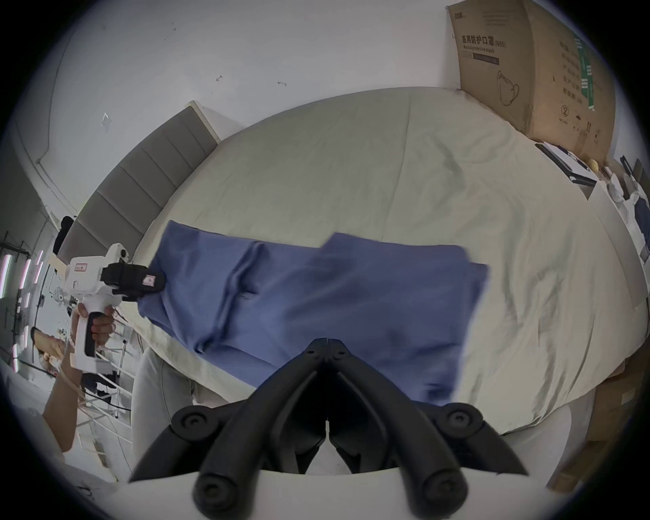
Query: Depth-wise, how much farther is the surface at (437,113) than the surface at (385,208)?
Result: 13.0 cm
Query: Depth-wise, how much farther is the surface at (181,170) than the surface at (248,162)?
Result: 27.3 cm
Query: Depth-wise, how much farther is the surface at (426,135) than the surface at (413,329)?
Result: 17.7 cm
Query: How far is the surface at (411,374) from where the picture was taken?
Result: 13.5 cm
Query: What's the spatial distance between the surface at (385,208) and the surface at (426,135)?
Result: 25.8 cm
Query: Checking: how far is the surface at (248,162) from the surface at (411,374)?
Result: 64.0 cm
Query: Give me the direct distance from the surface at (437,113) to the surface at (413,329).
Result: 59.0 cm
